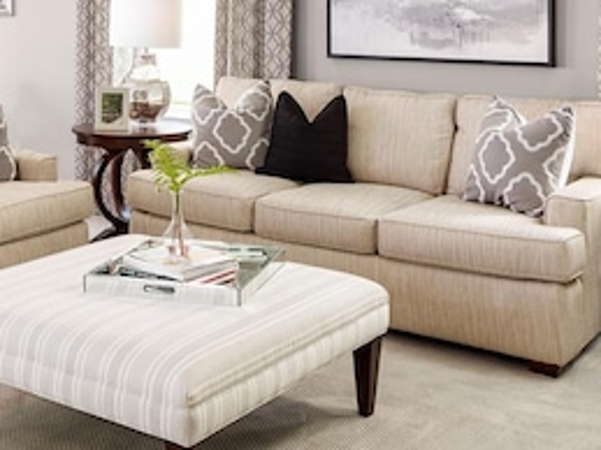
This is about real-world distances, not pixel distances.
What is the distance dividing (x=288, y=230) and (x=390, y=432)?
126 centimetres

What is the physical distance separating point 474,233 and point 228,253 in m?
1.04

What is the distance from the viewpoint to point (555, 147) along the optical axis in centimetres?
399

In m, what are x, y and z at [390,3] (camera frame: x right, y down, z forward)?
(0.44, -1.08, 5.05)

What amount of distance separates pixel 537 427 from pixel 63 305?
4.93ft

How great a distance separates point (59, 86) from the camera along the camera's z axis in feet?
21.0

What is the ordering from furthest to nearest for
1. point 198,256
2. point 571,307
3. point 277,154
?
point 277,154
point 571,307
point 198,256

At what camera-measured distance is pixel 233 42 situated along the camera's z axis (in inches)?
217

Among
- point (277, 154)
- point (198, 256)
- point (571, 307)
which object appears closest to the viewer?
point (198, 256)

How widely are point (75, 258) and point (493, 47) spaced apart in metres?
2.35

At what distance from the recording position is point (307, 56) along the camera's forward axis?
212 inches

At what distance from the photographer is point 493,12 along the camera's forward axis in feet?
15.7

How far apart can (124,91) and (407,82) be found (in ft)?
4.85

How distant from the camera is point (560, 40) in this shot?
15.4ft

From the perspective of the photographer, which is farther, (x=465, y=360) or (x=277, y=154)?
(x=277, y=154)

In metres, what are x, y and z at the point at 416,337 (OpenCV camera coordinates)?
(0.45, 0.43, 4.18)

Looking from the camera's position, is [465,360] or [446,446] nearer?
[446,446]

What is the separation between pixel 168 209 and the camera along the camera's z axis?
15.7 feet

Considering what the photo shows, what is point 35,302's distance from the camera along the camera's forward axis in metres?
2.88

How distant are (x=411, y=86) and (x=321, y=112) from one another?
589mm

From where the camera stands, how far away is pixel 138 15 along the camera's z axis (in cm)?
519

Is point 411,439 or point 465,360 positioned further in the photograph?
point 465,360

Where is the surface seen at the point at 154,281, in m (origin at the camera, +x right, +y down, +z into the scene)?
(-0.42, 0.16, 2.96)
